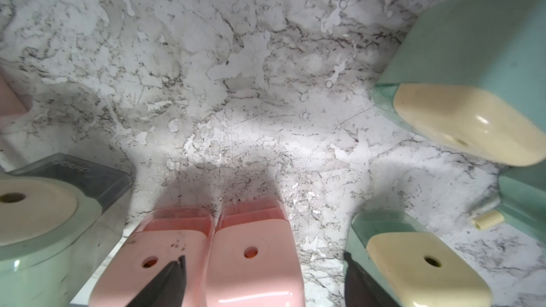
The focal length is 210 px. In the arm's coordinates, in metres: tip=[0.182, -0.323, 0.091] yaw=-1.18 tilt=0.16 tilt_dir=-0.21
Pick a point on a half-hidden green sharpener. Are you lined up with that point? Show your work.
Half-hidden green sharpener: pixel (36, 223)
Going straight down, the gripper lands at: (250, 183)
Gap right in the image: about -0.098 m
Gap up in the image: about 0.020 m, ignoring height (the point only appears below the landing spot because of the viewpoint)
Image right, in the arm's axes = (cos(yaw), sin(yaw)) = (cos(-1.18), sin(-1.18)) = (0.381, -0.925)
Image up, in the arm's axes = (-sin(yaw), cos(yaw)) = (0.925, 0.381)
Move = gap right * image right + gap up * image up = -0.098 * (0.381, -0.925) + 0.020 * (0.925, 0.381) = (-0.019, 0.098) m
New position = tip + move = (0.182, -0.323) + (-0.019, 0.098) = (0.163, -0.225) m
Length of the move = sqrt((-0.019)^2 + 0.098^2) = 0.100 m
Lined up (within 0.02 m)? 0.100 >= 0.02, so no
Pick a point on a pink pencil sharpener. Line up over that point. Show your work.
Pink pencil sharpener: pixel (256, 300)
Going straight down, the gripper lands at: (250, 183)
Gap right in the image: about -0.002 m
Gap up in the image: about -0.020 m
Image right, in the arm's axes = (cos(yaw), sin(yaw)) = (cos(-1.18), sin(-1.18)) = (0.381, -0.925)
Image up, in the arm's axes = (-sin(yaw), cos(yaw)) = (0.925, 0.381)
Move = gap right * image right + gap up * image up = -0.002 * (0.381, -0.925) + (-0.020) * (0.925, 0.381) = (-0.019, -0.006) m
New position = tip + move = (0.182, -0.323) + (-0.019, -0.006) = (0.163, -0.329) m
Length of the move = sqrt((-0.019)^2 + (-0.006)^2) = 0.01992 m
Lined up before the move (within 0.02 m)? 0.01992 < 0.02, so yes
